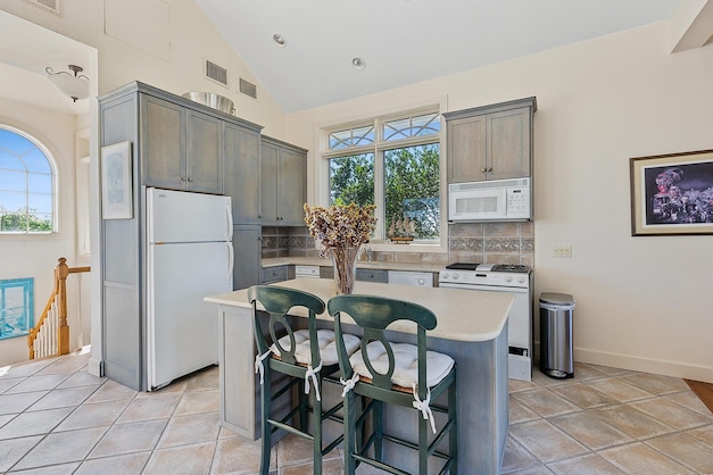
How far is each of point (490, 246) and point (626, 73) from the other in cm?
201

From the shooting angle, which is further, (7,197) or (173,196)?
(7,197)

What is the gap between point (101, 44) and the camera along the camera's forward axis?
298 cm

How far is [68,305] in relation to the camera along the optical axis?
5.21 m

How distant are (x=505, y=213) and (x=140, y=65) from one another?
3.92 metres

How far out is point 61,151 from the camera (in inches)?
209

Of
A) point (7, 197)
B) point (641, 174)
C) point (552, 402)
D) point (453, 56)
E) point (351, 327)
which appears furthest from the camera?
point (7, 197)

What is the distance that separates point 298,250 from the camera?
17.1 feet

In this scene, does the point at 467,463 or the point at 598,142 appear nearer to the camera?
the point at 467,463

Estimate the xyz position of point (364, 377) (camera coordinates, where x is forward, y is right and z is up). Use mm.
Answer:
(1485, 36, -627)

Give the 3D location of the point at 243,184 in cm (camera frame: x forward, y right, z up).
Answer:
(371, -126, 59)

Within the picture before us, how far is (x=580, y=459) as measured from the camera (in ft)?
6.17

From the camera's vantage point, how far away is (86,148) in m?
5.53

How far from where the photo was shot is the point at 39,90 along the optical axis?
4.49 m

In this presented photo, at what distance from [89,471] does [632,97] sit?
493 centimetres

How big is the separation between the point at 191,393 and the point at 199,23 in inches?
160

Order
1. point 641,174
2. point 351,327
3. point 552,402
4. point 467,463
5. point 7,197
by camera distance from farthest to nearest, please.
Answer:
point 7,197 > point 641,174 > point 552,402 > point 351,327 > point 467,463

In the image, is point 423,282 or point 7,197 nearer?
point 423,282

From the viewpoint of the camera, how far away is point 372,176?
4.66m

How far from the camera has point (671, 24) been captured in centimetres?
292

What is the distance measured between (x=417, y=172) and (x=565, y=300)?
2.21 m

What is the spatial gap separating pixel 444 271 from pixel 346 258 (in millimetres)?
1741

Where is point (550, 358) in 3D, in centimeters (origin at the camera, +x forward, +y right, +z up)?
(300, 174, -109)
